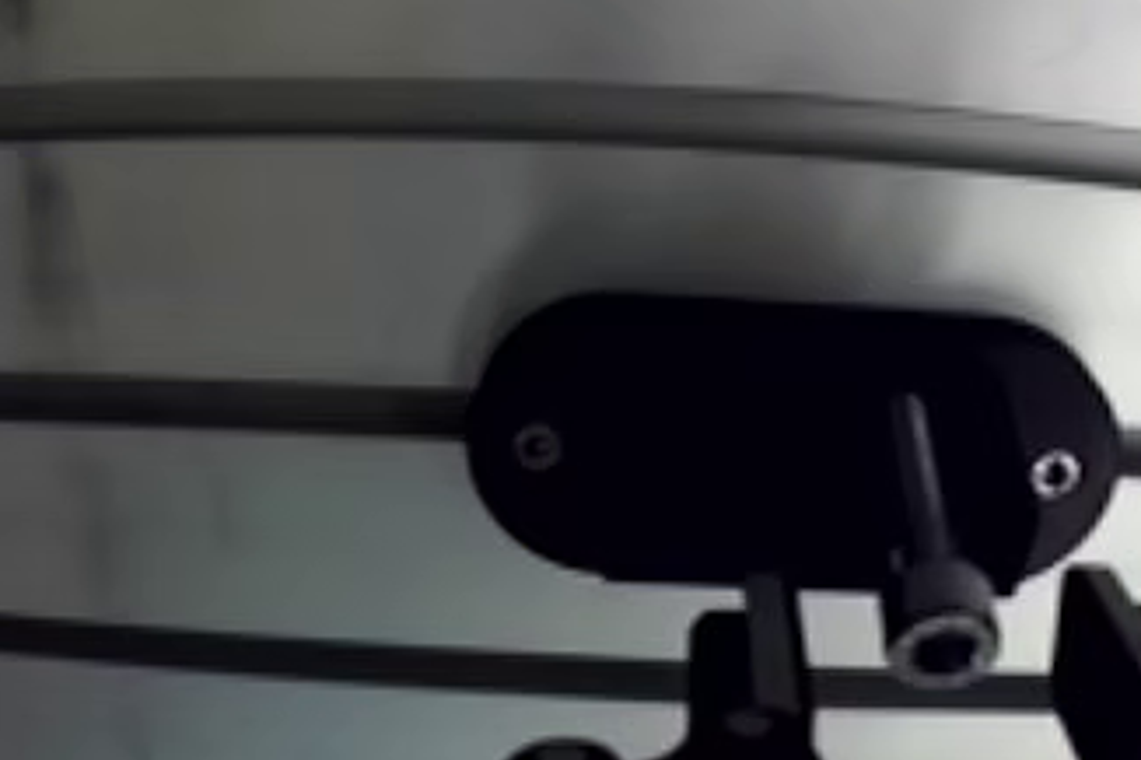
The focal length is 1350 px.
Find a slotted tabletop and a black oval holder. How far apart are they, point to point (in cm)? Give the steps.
Slotted tabletop: pixel (271, 243), depth: about 20.2 cm
Black oval holder: pixel (691, 446), depth: about 20.5 cm
Difference across the image: about 7.4 cm
Depth difference = 20.5 - 20.2 = 0.3 cm
Distance = sqrt(difference across the image^2 + depth difference^2) = sqrt(7.4^2 + 0.3^2) = 7.4 cm
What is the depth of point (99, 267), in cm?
20.3
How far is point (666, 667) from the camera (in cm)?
24.4
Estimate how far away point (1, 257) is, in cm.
20.1
